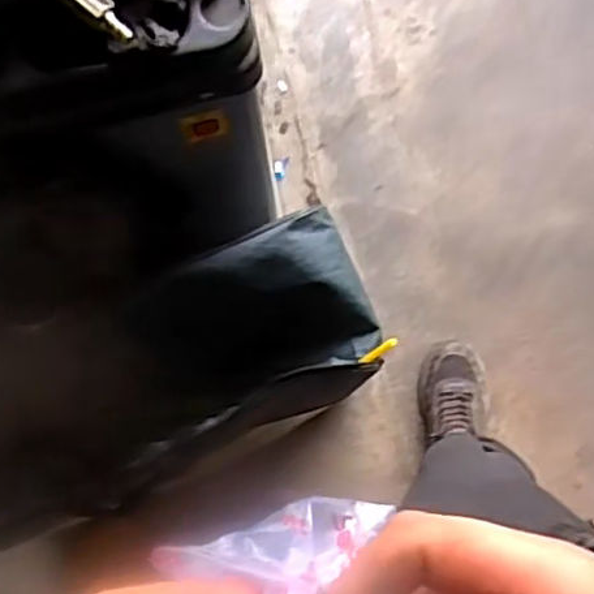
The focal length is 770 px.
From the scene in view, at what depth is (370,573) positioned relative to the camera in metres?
0.24

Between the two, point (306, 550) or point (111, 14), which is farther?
point (111, 14)

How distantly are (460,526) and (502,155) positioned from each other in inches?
46.92

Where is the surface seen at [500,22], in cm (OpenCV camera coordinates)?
(32.6, -44.3, 144.5)

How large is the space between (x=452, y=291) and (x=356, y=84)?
1.312ft

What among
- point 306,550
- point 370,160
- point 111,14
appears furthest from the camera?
point 370,160

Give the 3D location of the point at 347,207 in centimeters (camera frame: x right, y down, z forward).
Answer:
(7.6, -14.2, 137.7)

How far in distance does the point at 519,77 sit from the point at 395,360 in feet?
1.64

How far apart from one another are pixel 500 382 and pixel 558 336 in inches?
4.52

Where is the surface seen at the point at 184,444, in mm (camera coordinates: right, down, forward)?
(-139, 183, 915)

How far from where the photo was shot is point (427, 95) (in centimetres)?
140.9

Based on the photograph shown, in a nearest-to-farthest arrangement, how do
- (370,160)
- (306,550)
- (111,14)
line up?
(306,550) < (111,14) < (370,160)

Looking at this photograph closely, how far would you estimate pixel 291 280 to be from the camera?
2.914 feet

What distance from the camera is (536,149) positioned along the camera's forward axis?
1.37 m

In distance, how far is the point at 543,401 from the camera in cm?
130.8

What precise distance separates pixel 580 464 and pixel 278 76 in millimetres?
837

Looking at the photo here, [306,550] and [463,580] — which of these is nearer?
[463,580]

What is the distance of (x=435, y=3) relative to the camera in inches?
58.27

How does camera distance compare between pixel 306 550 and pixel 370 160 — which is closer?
pixel 306 550

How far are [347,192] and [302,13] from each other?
32.4cm

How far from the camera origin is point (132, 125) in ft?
2.76

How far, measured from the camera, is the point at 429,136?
54.43 inches

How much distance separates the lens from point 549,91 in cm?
138.9
